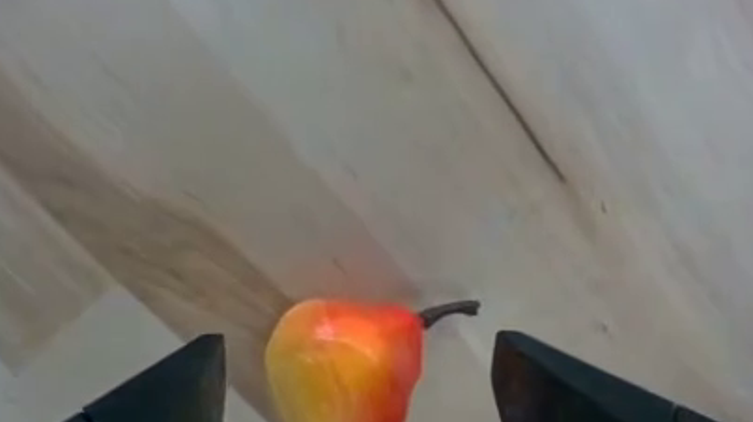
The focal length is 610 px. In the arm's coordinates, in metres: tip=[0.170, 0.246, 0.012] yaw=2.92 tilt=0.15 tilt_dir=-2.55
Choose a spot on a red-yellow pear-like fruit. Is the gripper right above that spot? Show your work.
Red-yellow pear-like fruit: at (346, 346)
Where the gripper would land: (373, 366)
Gap right in the picture: about -0.005 m
Gap up in the picture: about 0.005 m
Picture right, in the arm's axes = (cos(yaw), sin(yaw)) = (cos(2.92), sin(2.92)) = (-0.976, 0.220)
Picture up, in the arm's axes = (-sin(yaw), cos(yaw)) = (-0.220, -0.976)
Move = gap right * picture right + gap up * picture up = -0.005 * (-0.976, 0.220) + 0.005 * (-0.220, -0.976) = (0.004, -0.006) m
Goal = tip + move = (0.170, 0.246) + (0.004, -0.006) = (0.174, 0.240) m
Length of the move = sqrt(0.004^2 + (-0.006)^2) = 0.007 m
Lined up (within 0.02 m)? 0.007 < 0.02, so yes
